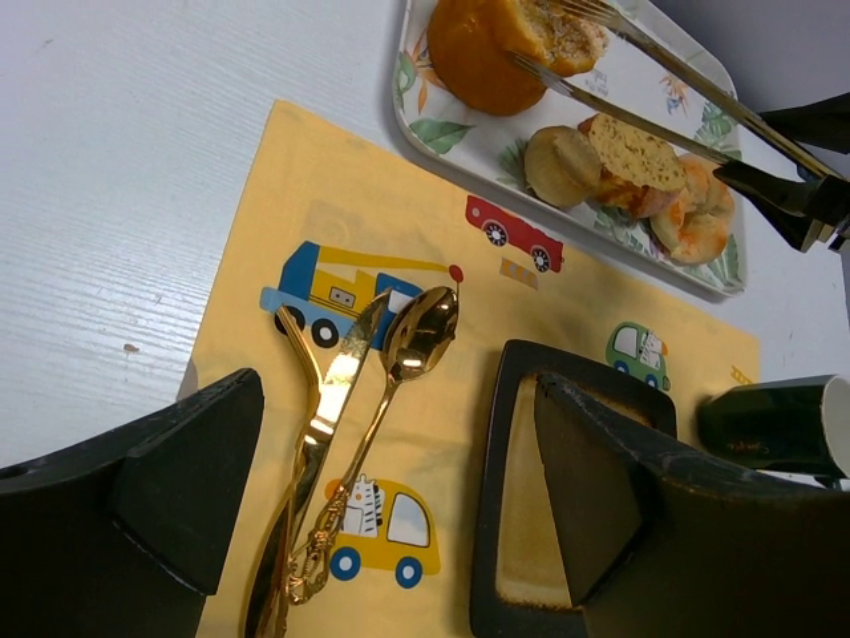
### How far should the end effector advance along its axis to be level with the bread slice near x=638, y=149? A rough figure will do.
0.33 m

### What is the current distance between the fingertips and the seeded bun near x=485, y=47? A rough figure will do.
0.32 m

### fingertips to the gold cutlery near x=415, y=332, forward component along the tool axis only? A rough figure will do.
0.12 m

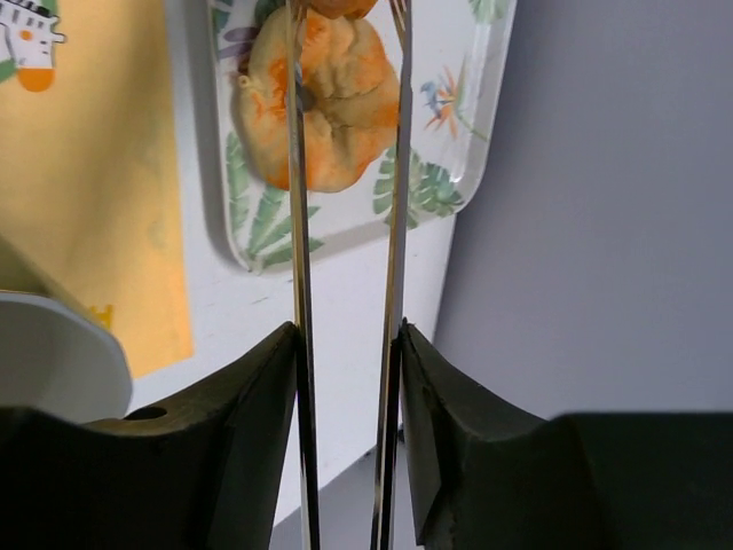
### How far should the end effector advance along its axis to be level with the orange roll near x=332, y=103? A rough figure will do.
0.17 m

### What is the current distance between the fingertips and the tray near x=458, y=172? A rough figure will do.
0.36 m

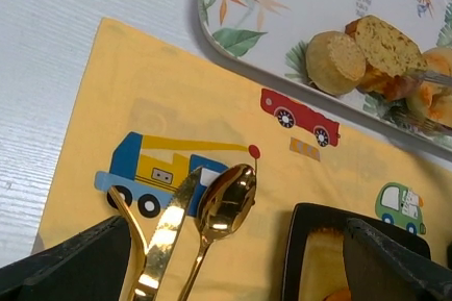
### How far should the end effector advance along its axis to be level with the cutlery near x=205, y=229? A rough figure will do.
0.09 m

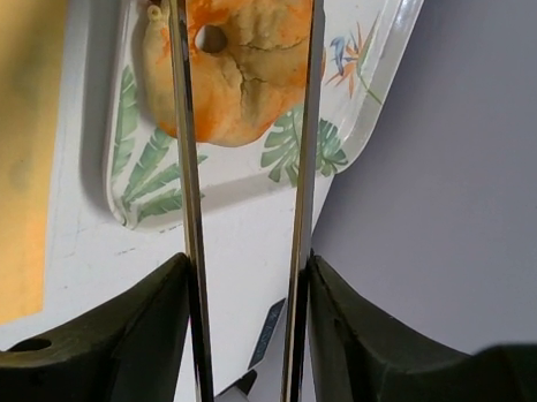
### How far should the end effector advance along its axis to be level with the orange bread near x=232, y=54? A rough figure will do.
0.13 m

